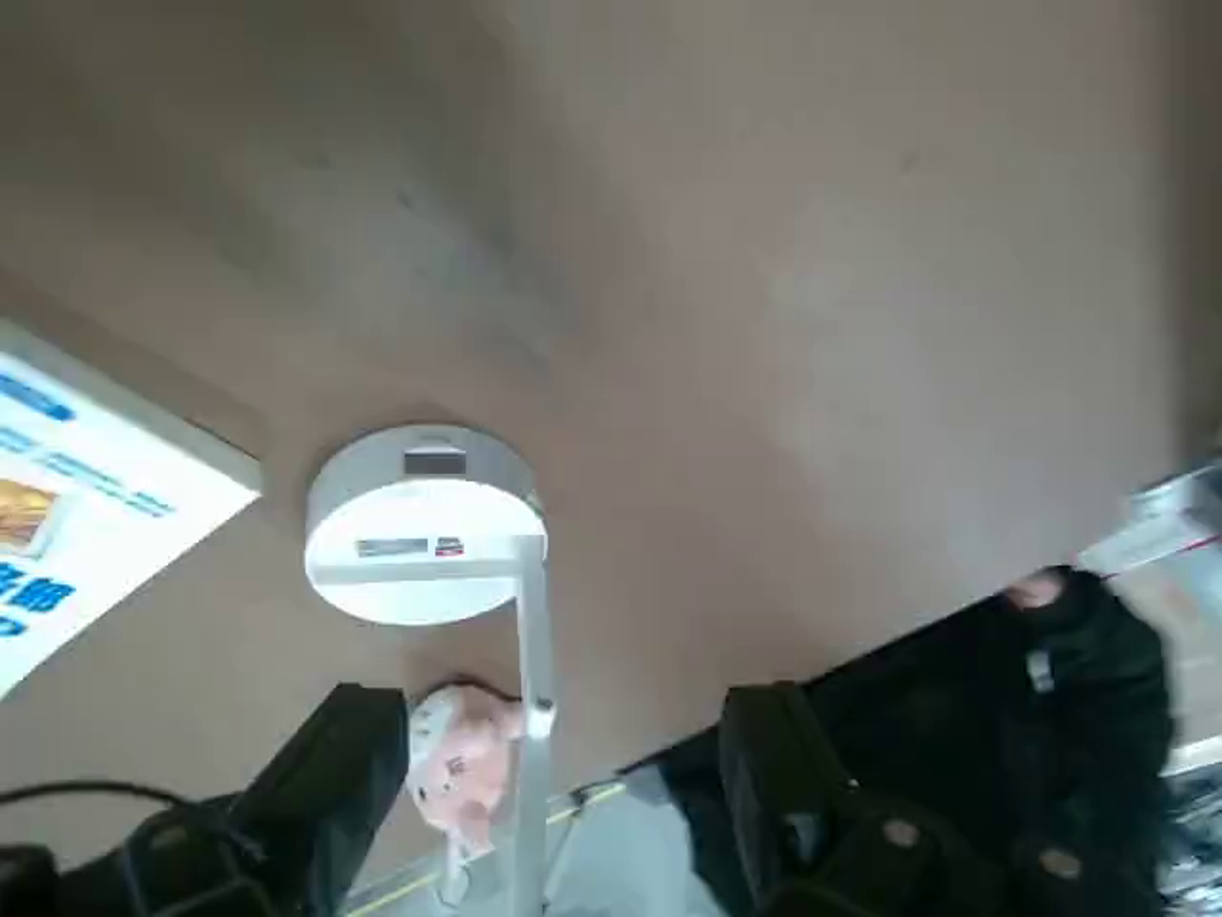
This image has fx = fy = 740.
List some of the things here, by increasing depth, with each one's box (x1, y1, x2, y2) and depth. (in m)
- white box: [0, 321, 262, 697]; 0.313 m
- white round lamp: [304, 424, 556, 917]; 0.349 m
- pink plush toy: [407, 684, 523, 858]; 0.486 m

